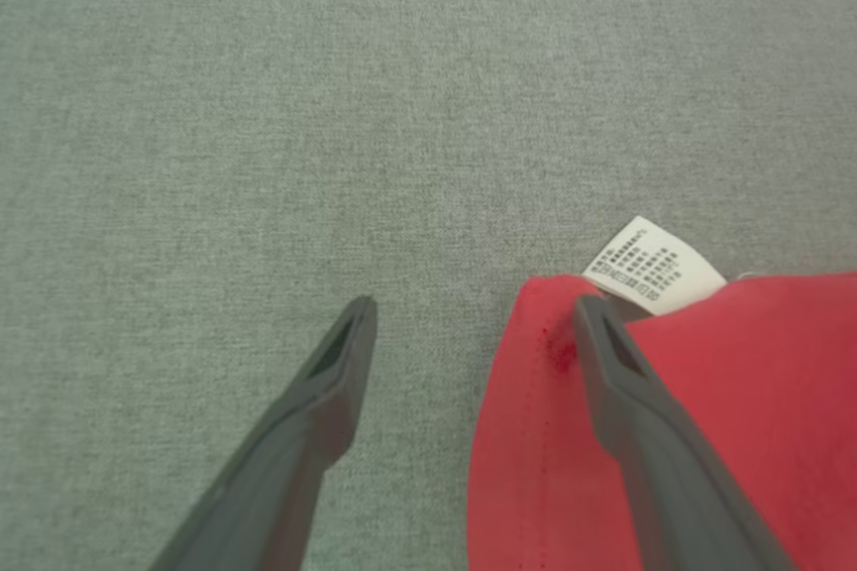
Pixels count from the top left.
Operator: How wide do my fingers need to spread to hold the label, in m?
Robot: 0.030m
